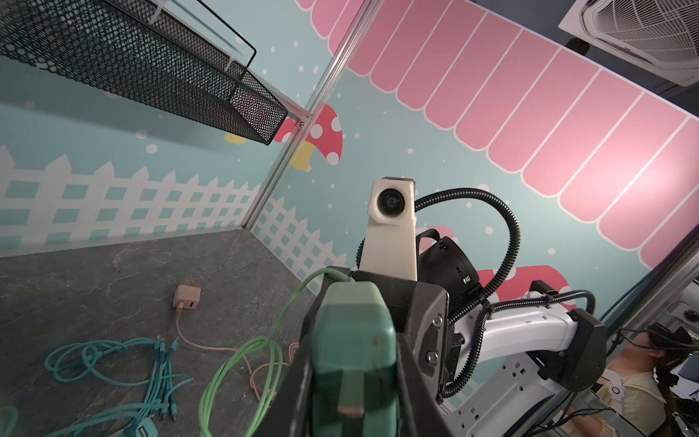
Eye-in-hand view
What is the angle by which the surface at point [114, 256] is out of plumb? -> 90°
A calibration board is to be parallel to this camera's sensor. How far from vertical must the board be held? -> 13°
